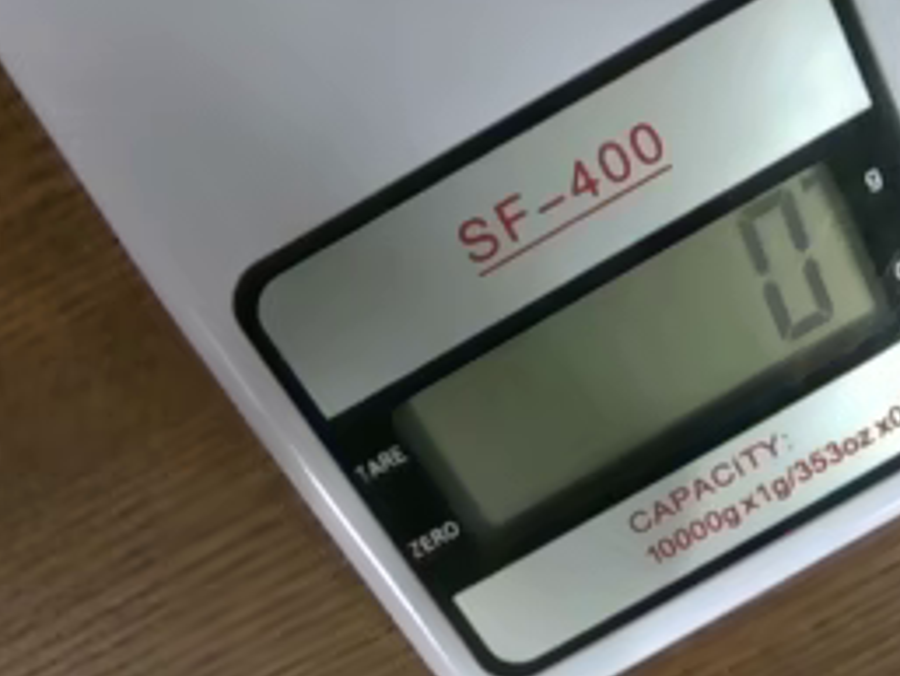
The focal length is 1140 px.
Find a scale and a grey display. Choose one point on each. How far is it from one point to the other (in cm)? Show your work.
Scale: pixel (681, 152), depth: about 11.5 cm
Grey display: pixel (761, 292), depth: about 12.1 cm
Offset across the image: about 1.6 cm
Depth offset = 12.1 - 11.5 = 0.6 cm
Straight-line distance = sqrt(offset across the image^2 + depth offset^2) = sqrt(1.6^2 + 0.6^2) = 1.7 cm
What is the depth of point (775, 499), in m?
0.130
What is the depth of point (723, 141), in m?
0.115
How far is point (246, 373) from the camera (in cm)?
11.5
